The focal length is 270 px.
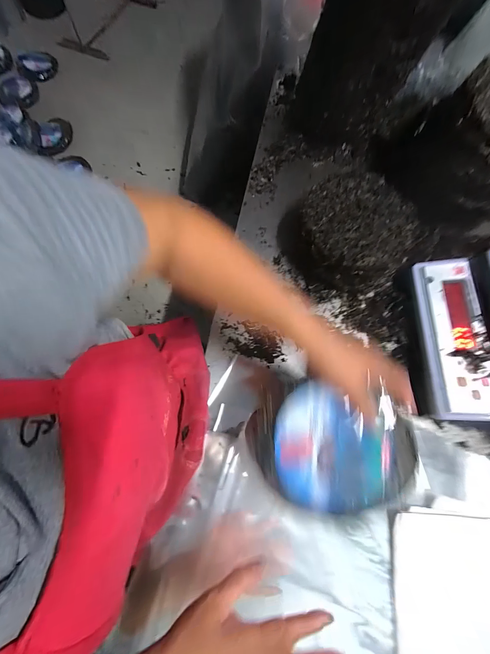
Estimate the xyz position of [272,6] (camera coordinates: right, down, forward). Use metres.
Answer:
(0.078, -0.911, 0.763)

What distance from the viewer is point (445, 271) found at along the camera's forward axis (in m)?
0.49

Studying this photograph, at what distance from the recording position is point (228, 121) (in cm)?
104.2

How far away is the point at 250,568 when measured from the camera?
317 millimetres

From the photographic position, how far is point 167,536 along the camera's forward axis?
46.9 cm

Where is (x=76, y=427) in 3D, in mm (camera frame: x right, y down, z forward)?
(-114, 68, 182)

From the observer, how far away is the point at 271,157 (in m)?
0.65

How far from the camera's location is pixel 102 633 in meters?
0.22

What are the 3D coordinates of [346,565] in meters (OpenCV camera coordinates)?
(0.166, 0.390, 0.438)

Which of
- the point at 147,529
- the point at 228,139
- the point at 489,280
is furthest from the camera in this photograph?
the point at 228,139

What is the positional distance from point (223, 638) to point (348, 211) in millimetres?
618

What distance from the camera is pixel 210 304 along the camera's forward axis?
339mm

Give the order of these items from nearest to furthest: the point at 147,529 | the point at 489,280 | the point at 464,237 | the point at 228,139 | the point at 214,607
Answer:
1. the point at 214,607
2. the point at 147,529
3. the point at 489,280
4. the point at 464,237
5. the point at 228,139

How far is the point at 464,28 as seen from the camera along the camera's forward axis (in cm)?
74.4

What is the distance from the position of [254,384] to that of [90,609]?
1.093 ft

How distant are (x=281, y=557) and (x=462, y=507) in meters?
0.31

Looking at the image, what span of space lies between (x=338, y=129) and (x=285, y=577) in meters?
0.91

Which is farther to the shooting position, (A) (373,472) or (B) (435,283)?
(B) (435,283)

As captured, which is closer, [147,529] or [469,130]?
[147,529]

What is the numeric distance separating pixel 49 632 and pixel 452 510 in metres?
0.52

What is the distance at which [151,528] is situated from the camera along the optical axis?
37.5 centimetres

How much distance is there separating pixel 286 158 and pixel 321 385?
1.860 ft

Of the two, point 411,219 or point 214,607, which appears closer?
point 214,607
